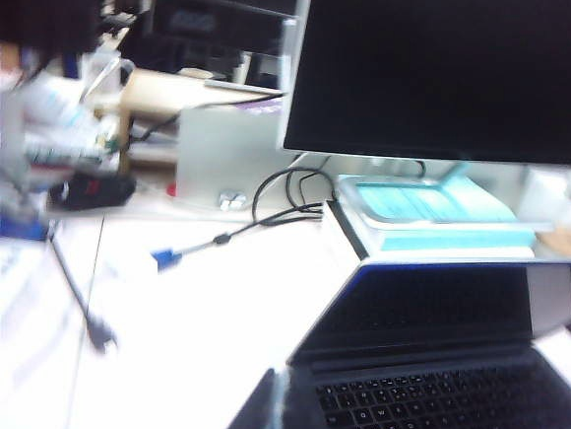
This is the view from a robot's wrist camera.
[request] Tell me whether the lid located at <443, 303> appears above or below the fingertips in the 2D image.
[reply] Above
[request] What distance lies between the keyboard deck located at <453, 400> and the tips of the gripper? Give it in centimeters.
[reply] 41.5 cm
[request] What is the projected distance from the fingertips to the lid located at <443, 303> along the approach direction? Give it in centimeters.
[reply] 22.3 cm
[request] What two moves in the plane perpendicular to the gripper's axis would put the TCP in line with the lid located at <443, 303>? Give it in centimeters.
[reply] Right 10.7 cm, then down 17.2 cm
